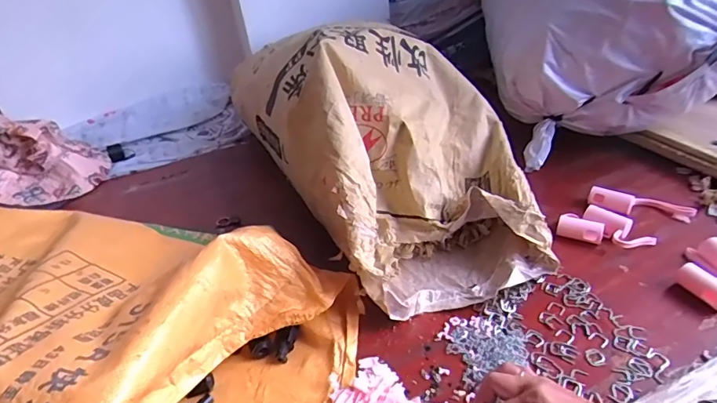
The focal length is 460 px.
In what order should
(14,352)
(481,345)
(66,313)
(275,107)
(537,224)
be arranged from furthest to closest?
(275,107)
(537,224)
(481,345)
(66,313)
(14,352)

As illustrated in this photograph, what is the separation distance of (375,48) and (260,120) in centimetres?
25.4

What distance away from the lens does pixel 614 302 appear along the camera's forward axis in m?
0.595

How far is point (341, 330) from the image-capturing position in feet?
1.947

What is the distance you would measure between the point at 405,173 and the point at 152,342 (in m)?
0.406

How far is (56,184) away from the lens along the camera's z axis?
933 mm

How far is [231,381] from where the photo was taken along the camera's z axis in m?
0.558

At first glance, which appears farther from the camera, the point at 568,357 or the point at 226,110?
the point at 226,110

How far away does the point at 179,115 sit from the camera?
3.748 ft

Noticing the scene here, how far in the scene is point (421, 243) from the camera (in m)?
0.695

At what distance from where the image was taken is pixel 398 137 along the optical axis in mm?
692

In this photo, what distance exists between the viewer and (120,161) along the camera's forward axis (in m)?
1.072

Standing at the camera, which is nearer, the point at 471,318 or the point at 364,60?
the point at 471,318

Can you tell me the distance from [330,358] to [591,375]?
0.303 metres

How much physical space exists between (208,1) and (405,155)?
0.753 metres

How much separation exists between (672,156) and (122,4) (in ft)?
4.054

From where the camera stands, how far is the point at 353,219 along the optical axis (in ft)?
1.810

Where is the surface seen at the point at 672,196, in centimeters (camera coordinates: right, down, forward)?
(51.6, -0.8, 74.9)

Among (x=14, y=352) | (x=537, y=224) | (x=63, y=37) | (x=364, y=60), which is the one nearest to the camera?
(x=14, y=352)

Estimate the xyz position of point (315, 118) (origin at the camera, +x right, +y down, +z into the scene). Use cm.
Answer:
(-6.0, -11.7, 64.3)

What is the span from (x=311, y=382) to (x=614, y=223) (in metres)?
0.495

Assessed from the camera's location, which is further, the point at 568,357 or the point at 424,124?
the point at 424,124

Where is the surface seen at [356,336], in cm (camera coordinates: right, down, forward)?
(-0.3, 17.4, 58.6)
